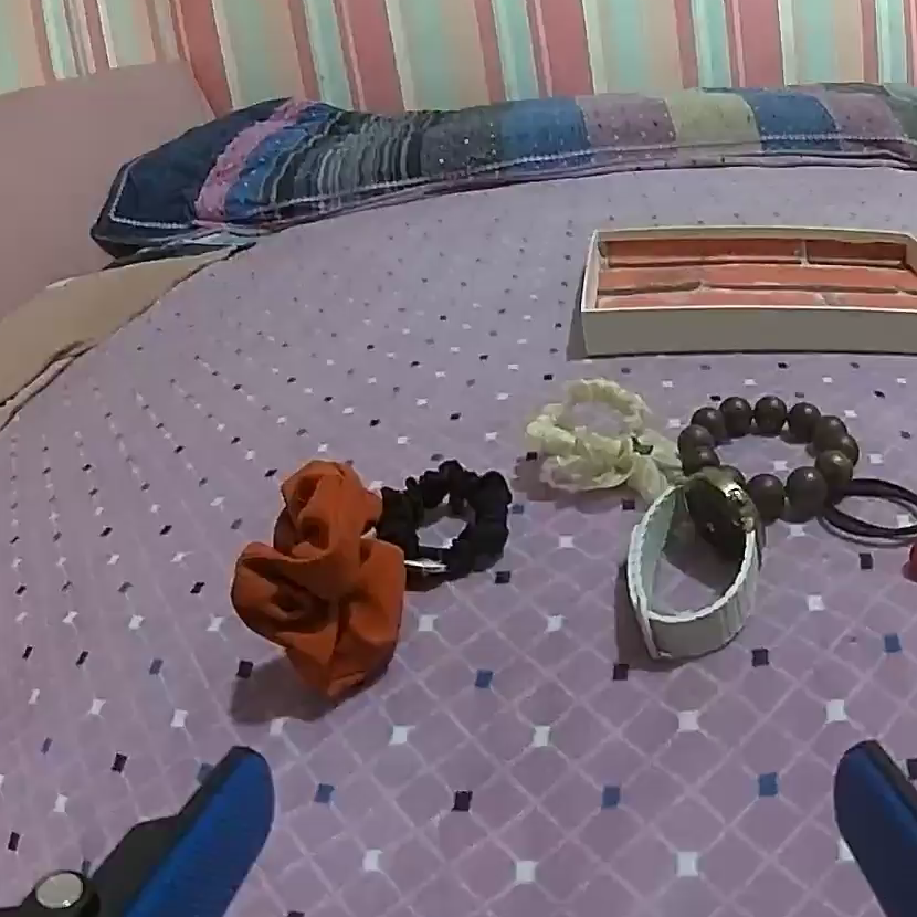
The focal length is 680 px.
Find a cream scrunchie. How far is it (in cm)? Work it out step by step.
Location: (581, 457)
Opposite edges: (549, 483), (649, 416)
Apparent span = sqrt((649 - 549)**2 + (483 - 416)**2) = 120 px
Physical span ~ 6.3 cm
Depth = focal length * physical span / apparent span = 680 * 6.3 / 120 = 35.7 cm
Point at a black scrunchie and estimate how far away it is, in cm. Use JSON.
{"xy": [452, 487], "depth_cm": 32.4}
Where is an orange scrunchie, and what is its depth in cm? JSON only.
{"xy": [324, 592], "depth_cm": 23.3}
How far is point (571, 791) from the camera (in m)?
0.218
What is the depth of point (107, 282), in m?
0.927
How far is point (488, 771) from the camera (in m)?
0.228
